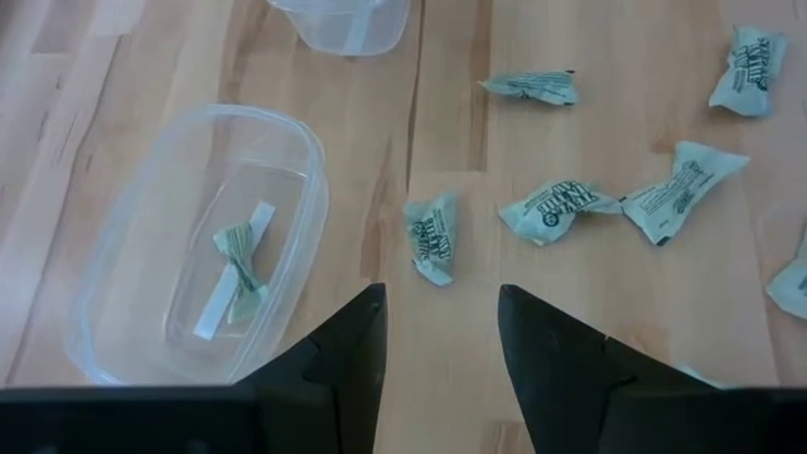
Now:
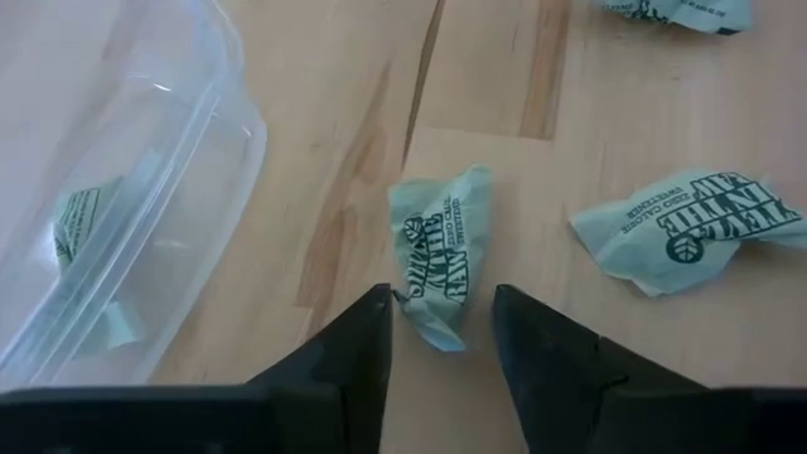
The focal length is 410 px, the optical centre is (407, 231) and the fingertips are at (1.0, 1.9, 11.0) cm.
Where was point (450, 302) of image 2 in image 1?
[442, 260]
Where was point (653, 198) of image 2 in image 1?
[535, 197]
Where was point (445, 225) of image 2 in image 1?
[435, 223]
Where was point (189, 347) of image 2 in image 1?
[305, 305]
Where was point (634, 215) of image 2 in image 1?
[527, 206]
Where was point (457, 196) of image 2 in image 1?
[438, 207]
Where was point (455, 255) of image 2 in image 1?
[442, 238]
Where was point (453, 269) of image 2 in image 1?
[441, 244]
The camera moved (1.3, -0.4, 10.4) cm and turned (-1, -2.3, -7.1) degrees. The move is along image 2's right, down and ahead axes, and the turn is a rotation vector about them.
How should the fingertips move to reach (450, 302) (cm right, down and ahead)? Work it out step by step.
Match in image 1: (442, 260)
Lens distortion: small
Without the rotation = (442, 260) rotated by (1, 2.3, 7.1) degrees = (455, 258)
Shift in y = 258 − 302 = -44 px
Pixels from centre = 258 − 231 = 27 px
Depth = (focal length × move down − pixels from centre × move ahead) / shift = (410 × (-0.4) − 27 × 10.4) / (-44) = (-164 − 280.8) / (-44) = -444.8 / (-44) = 10.1 cm
Right of the camera = (x − centre x) × depth / focal length = (450 − 407) × 10.1 / 410 = 1.1 cm
Down from the camera = (y − centre y) × depth / focal length = (302 − 231) × 10.1 / 410 = 1.7 cm
Offset = (right, down, depth) − fingertips = (1.1, 1.7, 10.1) − (1.0, 1.9, 11.0) = (0.1, -0.2, -0.9) cm
Is that point where the fingertips would close? yes
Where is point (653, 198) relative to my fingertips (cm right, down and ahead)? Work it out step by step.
Match in image 1: (535, 197)
Lens distortion: small
Without the rotation = (535, 197) rotated by (1, 2.3, 7.1) degrees = (557, 207)
Shift in x = 557 − 653 = -96 px
Pixels from centre = 557 − 407 = 150 px
Depth = (focal length × move right − pixels from centre × move ahead) / shift = (410 × 1.3 − 150 × 10.4) / (-96) = (533 − 1560) / (-96) = -1027 / (-96) = 10.7 cm
Right of the camera = (x − centre x) × depth / focal length = (653 − 407) × 10.7 / 410 = 6.4 cm
Down from the camera = (y − centre y) × depth / focal length = (198 − 231) × 10.7 / 410 = -0.9 cm
Offset = (right, down, depth) − fingertips = (6.4, -0.9, 10.7) − (1.0, 1.9, 11.0) = (5.4, -2.8, -0.3) cm
Is that point where the fingertips would close? no
